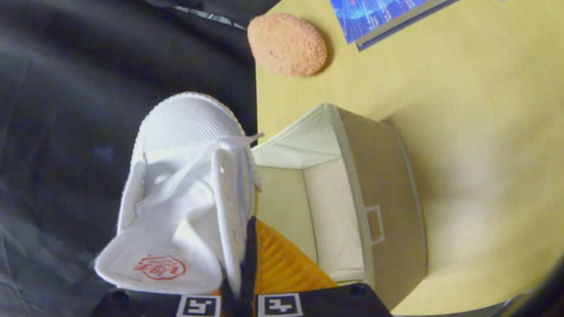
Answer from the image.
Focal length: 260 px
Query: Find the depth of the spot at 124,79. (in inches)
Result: Approximately 22.1in.
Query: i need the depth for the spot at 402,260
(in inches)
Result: Approximately 9.5in.
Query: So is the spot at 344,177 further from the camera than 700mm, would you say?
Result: No.
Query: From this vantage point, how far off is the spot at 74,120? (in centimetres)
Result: Approximately 47.2cm.
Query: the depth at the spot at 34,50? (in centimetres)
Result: Approximately 38.1cm.
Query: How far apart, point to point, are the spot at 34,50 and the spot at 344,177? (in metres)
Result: Approximately 0.825m.
